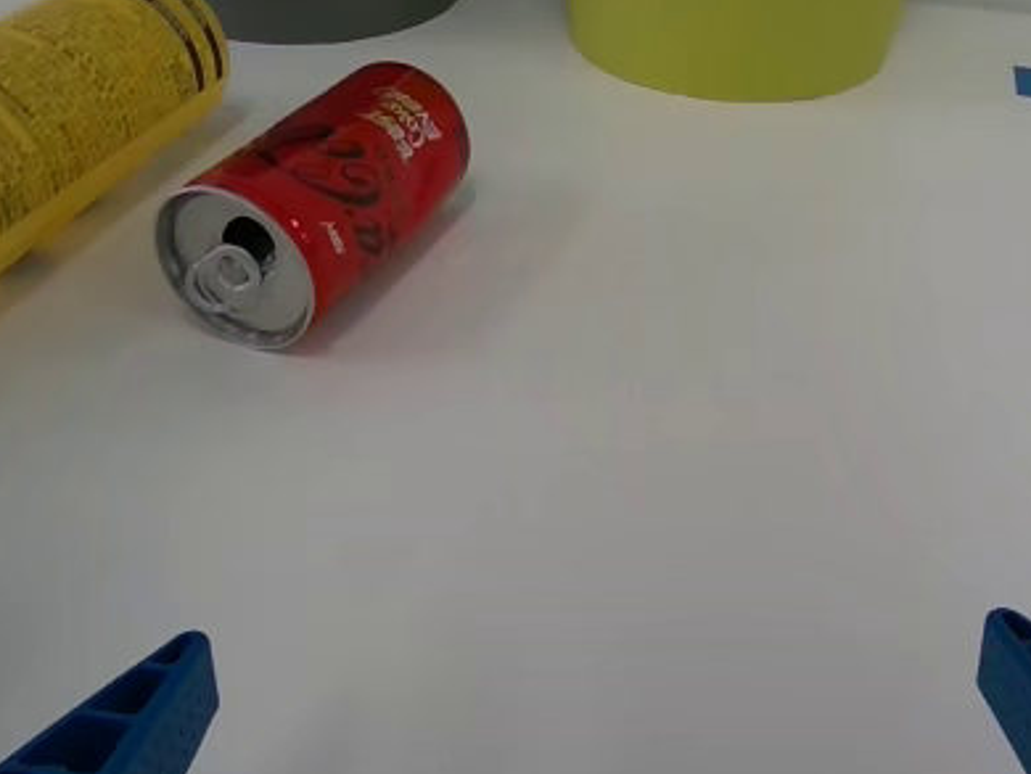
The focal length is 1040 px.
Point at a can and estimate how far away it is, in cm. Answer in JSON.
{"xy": [315, 196], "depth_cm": 29.0}
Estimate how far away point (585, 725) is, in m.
0.213
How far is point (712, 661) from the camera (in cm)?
22.7
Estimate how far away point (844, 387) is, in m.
0.305
